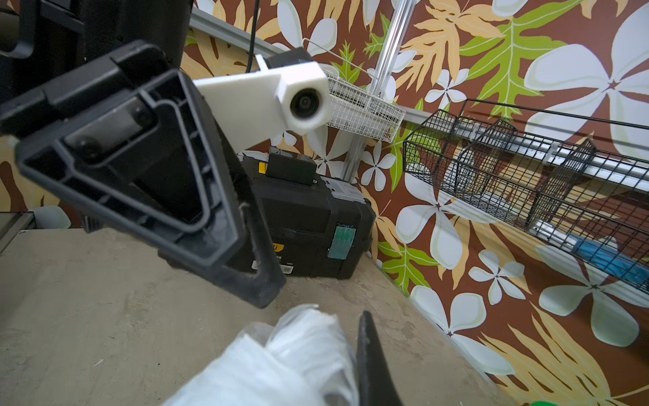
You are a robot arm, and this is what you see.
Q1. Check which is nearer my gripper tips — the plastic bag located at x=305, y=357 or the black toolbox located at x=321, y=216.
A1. plastic bag

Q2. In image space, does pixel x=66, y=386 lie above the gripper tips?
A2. no

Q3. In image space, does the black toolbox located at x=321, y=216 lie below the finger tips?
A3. no

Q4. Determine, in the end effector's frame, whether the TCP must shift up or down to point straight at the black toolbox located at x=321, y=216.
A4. down

